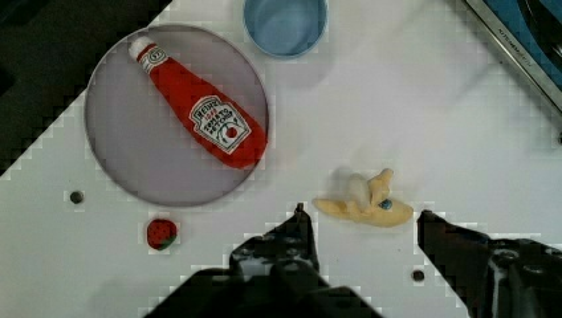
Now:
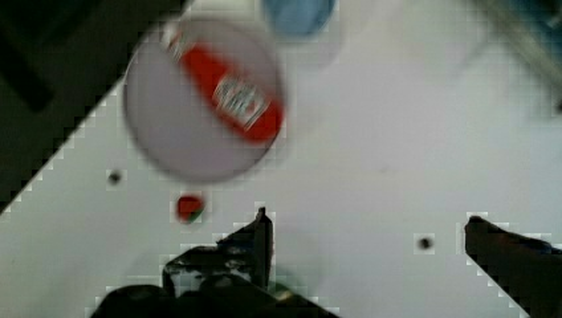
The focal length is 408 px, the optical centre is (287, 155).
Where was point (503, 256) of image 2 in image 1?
on the gripper
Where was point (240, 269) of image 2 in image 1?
on the gripper
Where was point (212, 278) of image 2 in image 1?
on the gripper
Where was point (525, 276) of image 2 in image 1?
on the gripper
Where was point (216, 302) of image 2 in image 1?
on the gripper
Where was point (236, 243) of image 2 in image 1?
on the gripper
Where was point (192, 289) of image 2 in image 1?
on the gripper
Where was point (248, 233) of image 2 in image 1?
on the gripper
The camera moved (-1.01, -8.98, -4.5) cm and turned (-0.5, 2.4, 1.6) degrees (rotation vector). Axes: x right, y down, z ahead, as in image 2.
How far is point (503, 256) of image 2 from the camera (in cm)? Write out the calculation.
In image 1: it moves with the camera, so can't triangulate
Depth ≈ 14.3 cm
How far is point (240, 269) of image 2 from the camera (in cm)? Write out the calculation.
In image 1: it moves with the camera, so can't triangulate
Depth ≈ 11.1 cm
